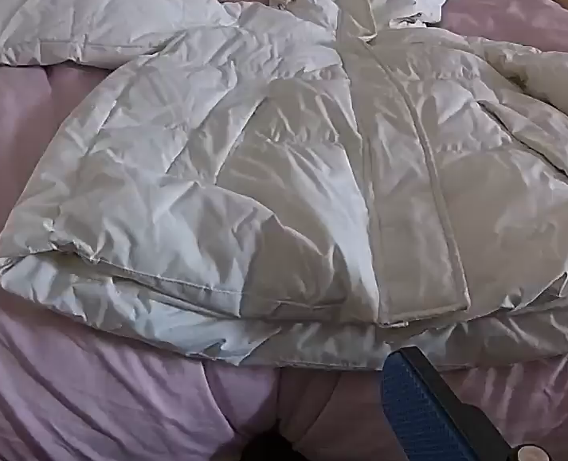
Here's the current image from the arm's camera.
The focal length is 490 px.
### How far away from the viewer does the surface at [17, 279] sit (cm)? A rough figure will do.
30

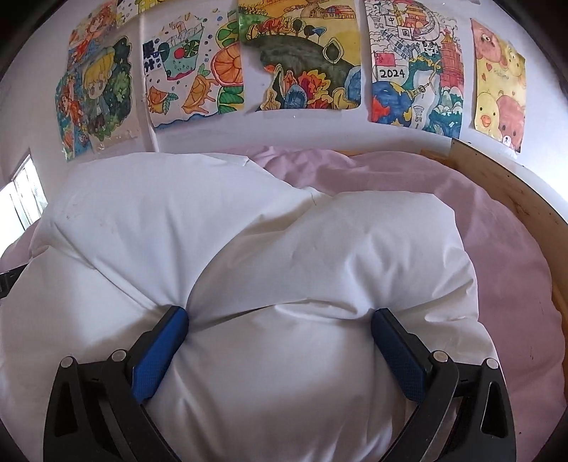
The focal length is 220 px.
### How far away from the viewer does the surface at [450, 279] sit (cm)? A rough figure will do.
10

